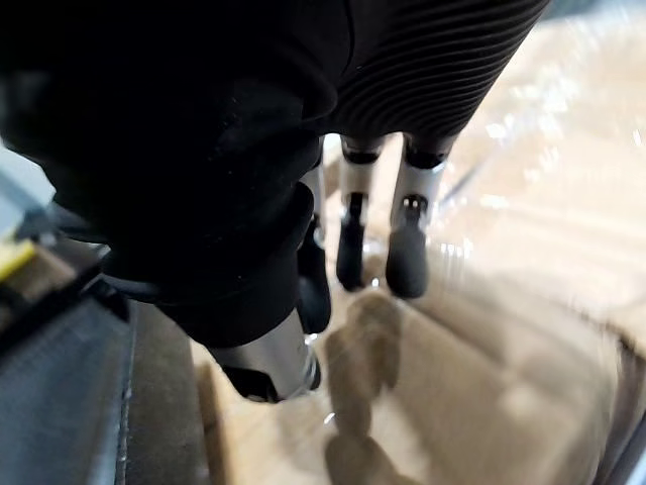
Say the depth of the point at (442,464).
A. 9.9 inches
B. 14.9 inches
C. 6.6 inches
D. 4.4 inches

D

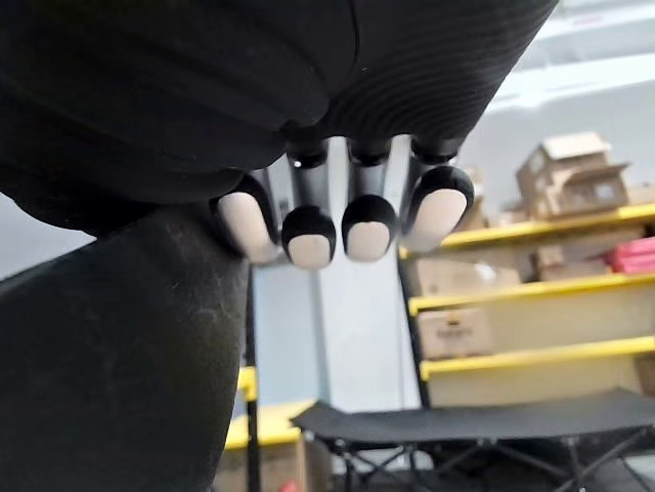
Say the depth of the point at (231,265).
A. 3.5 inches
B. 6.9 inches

A

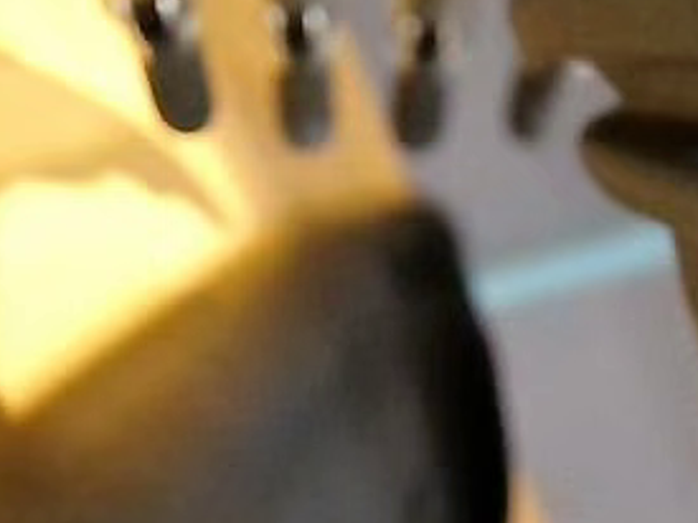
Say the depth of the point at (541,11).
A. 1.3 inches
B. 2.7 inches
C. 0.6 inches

B

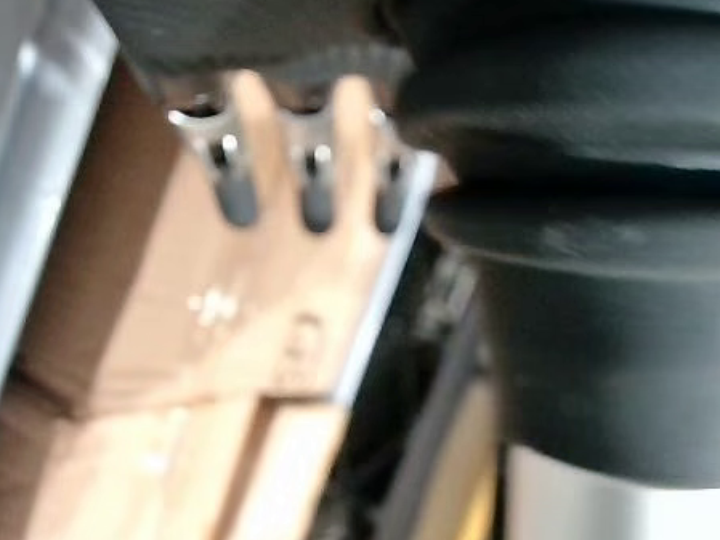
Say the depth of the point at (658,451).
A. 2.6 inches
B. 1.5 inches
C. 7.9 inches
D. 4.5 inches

A

